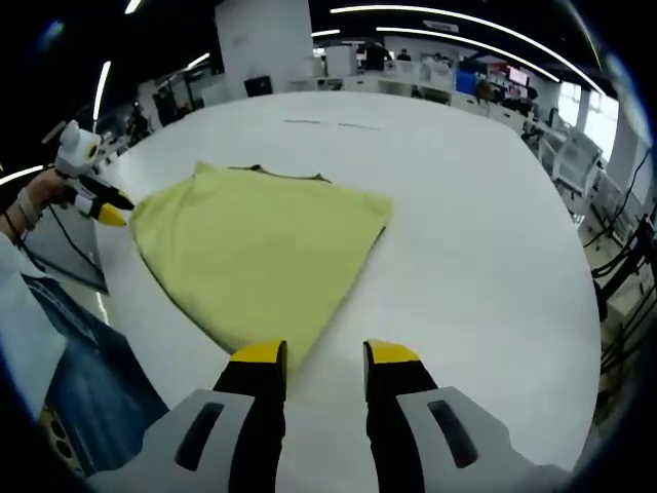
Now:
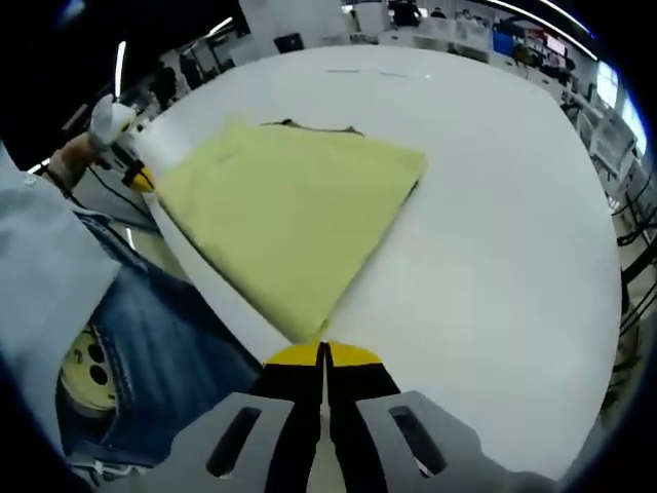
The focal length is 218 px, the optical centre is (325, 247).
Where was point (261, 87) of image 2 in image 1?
[224, 133]
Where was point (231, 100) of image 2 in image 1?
[195, 144]
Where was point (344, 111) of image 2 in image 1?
[300, 169]
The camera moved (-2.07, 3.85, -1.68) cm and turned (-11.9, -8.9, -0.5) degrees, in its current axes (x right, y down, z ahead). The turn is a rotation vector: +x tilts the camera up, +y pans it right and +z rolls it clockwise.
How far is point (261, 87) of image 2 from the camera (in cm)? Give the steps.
Same point in image 1: (224, 133)
Lens distortion: too large to triangulate
Estimated depth ≈ 52.9 cm
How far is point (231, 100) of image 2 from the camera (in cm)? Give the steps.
Same point in image 1: (195, 144)
Lens distortion: too large to triangulate
Estimated depth ≈ 53.8 cm
